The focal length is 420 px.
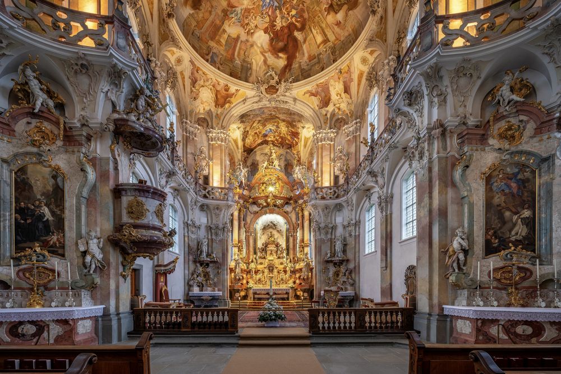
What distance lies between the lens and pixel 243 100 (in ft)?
88.1

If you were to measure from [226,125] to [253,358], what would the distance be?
62.8 feet

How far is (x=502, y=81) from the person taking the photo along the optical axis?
11.6 meters

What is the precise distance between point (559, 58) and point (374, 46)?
10.3 metres

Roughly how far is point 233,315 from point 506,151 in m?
9.22

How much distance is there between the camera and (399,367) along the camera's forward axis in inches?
348

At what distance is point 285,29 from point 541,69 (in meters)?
15.8

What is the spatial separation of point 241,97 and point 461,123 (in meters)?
17.2

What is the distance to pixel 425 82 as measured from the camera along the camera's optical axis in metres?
12.4

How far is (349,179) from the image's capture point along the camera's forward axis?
25.2m

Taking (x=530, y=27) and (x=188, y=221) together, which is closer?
(x=530, y=27)

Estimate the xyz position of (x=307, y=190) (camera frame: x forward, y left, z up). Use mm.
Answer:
(30328, -1908, -281)

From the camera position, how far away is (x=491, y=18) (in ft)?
38.1

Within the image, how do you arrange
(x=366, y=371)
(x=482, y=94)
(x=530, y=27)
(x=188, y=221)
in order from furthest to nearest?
(x=188, y=221) > (x=482, y=94) > (x=530, y=27) > (x=366, y=371)

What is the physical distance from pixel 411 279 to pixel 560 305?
557cm

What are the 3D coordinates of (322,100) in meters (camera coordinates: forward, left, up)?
(26.61, -2.63, 5.43)

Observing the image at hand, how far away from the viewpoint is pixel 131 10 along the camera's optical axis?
1619cm

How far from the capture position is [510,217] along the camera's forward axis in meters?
11.2

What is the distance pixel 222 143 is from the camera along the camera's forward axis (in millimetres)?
27391

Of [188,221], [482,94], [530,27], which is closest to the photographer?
[530,27]

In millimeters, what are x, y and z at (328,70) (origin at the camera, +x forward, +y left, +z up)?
(24453, -2769, 6736)

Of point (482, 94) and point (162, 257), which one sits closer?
point (482, 94)

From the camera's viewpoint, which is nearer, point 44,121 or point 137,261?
point 44,121
